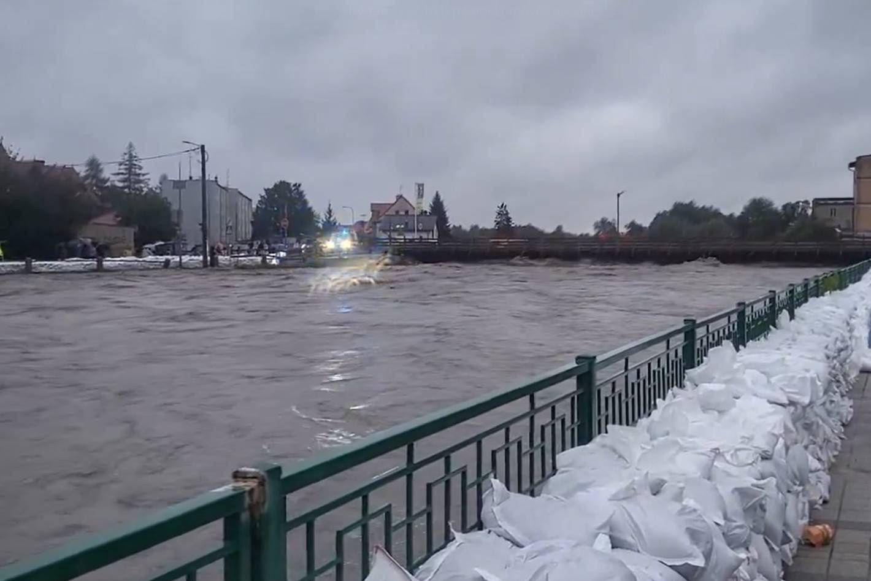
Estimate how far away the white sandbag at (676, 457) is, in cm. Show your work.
Endpoints: (640, 455), (710, 471)
Actual size ≈ 32.2 cm
Size in the image = √((710 − 640)² + (471 − 455)²) = 72 px
Focal length ≈ 900 px
Distance from the camera = focal length × actual size / size in the image = 900 × 32.2 / 72 = 402.5 cm
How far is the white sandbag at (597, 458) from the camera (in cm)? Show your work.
Endpoints: (556, 463), (628, 462)
Actual size ≈ 33.1 cm
Size in the image = √((628 − 556)² + (463 − 462)²) = 72 px
Distance from the camera = focal length × actual size / size in the image = 900 × 33.1 / 72 = 413.8 cm
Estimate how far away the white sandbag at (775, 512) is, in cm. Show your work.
Endpoints: (774, 479), (773, 544)
Actual size ≈ 29.7 cm
Size in the image = √((774 − 773)² + (544 − 479)²) = 65 px
Distance from the camera = focal length × actual size / size in the image = 900 × 29.7 / 65 = 411.2 cm
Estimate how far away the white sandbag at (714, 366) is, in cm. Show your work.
Endpoints: (685, 382), (729, 341)
Actual size ≈ 41.5 cm
Size in the image = √((729 − 685)² + (382 − 341)²) = 60 px
Distance from the camera = focal length × actual size / size in the image = 900 × 41.5 / 60 = 622.5 cm
